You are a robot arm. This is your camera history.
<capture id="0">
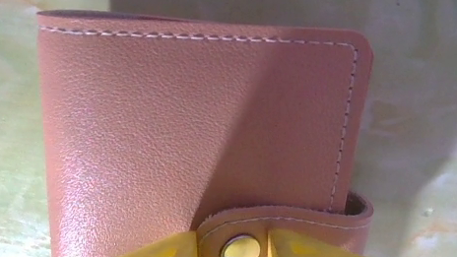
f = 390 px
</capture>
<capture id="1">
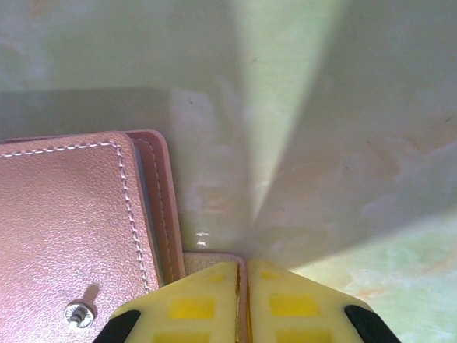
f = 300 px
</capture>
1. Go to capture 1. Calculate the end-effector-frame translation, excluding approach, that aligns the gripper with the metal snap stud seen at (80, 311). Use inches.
Translate 1.9 in to the left and 0.3 in down.
